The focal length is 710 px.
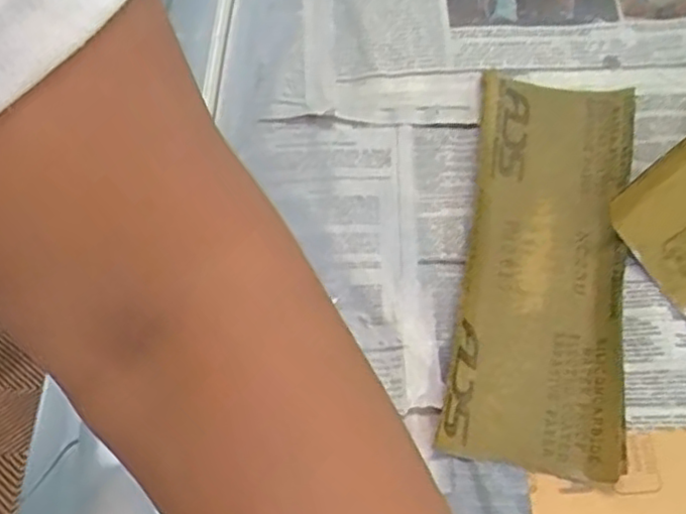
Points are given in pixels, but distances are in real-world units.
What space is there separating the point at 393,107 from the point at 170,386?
0.281 metres

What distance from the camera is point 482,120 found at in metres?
0.435

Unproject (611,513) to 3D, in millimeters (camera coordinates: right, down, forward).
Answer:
(128, 122, 337)

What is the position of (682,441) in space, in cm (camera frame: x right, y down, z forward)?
(16.9, 9.2, 35.1)

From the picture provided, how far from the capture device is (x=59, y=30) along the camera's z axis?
17.4 centimetres

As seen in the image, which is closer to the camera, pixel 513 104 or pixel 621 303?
pixel 621 303

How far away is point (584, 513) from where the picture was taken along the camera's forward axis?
0.339m

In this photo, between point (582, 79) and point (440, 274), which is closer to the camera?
point (440, 274)

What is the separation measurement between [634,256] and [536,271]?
0.052 metres

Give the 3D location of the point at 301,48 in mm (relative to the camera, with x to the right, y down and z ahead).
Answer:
(-27, -135, 457)

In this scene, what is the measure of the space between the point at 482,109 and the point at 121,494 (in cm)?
29.5

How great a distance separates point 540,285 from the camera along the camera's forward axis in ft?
1.272

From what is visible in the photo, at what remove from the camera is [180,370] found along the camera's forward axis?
19.4 centimetres

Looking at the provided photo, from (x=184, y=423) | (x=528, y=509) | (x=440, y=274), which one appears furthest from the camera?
(x=440, y=274)

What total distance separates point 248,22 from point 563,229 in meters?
0.248

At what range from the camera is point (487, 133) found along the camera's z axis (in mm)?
428

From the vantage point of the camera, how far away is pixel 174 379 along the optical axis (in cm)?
19.5

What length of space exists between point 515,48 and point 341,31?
11.2 cm

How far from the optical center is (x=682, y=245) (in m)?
0.383

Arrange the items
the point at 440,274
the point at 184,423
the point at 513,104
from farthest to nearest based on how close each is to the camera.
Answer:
the point at 513,104 → the point at 440,274 → the point at 184,423

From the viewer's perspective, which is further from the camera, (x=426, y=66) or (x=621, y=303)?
(x=426, y=66)

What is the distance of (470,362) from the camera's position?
366 mm

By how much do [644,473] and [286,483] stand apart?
226mm
